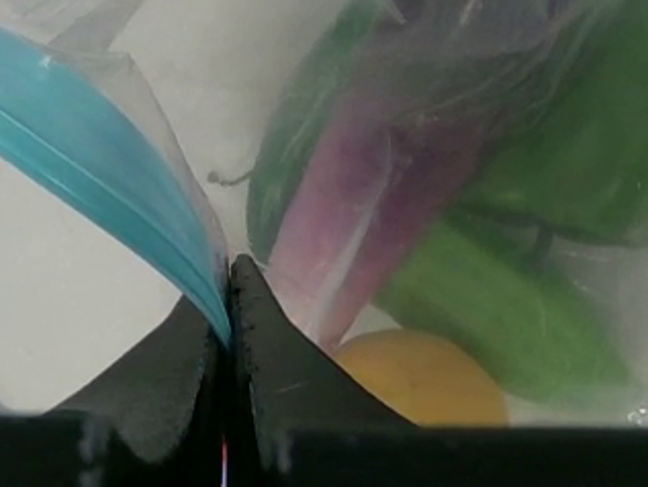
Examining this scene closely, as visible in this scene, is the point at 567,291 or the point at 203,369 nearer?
the point at 203,369

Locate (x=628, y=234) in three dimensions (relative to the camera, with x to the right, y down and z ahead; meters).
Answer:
(0.108, -0.005, 0.302)

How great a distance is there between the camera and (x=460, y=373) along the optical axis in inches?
12.30

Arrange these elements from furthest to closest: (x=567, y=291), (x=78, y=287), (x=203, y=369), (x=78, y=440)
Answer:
(x=78, y=287) → (x=567, y=291) → (x=203, y=369) → (x=78, y=440)

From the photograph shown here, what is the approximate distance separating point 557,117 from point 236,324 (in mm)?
216

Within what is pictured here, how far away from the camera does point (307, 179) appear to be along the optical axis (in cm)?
32.2

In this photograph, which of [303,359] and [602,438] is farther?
[303,359]

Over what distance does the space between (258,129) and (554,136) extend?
118 millimetres

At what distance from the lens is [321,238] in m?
0.320

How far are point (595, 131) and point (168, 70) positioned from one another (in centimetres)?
17.9

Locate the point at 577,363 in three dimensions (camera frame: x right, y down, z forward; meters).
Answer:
(0.091, 0.042, 0.308)

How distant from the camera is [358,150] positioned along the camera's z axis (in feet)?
1.032

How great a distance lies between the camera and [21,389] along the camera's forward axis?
396 millimetres

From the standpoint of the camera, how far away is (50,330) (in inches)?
15.25

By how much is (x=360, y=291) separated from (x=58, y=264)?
159 millimetres

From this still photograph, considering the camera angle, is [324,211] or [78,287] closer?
[324,211]

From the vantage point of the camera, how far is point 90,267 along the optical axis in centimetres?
38.0

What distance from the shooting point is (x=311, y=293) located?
1.063ft

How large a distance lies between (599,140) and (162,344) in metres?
0.232

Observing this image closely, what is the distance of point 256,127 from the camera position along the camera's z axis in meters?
0.336

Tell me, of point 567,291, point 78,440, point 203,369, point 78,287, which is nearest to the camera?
point 78,440

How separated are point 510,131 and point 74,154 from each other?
0.696 ft

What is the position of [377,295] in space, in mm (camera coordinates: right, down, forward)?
(19, 18, 319)
